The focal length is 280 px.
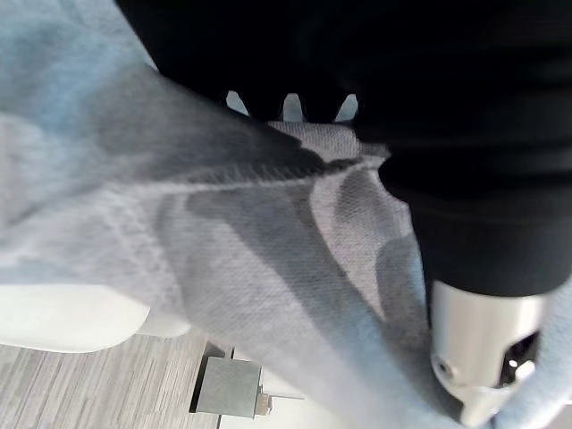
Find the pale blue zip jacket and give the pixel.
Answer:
(269, 286)

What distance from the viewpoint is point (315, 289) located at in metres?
0.089

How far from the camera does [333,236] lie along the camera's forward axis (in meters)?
0.094

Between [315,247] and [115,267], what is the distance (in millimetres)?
68

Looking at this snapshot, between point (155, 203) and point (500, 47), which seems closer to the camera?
point (500, 47)

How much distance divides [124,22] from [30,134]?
6.5 centimetres

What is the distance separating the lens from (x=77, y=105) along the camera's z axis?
0.325ft

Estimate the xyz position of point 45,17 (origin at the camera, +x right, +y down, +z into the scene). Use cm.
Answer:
(-10.3, -8.9, 11.5)

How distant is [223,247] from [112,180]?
0.043 metres

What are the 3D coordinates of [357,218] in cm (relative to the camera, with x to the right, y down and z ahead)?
(2.2, -0.4, 9.4)

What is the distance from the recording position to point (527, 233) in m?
0.052

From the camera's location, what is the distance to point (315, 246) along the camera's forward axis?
0.092 metres

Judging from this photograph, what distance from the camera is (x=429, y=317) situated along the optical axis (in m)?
0.077

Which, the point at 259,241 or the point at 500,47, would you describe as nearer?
the point at 500,47

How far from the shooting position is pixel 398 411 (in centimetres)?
8.5

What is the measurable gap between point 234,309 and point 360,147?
0.068 meters

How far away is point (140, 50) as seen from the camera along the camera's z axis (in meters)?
0.104
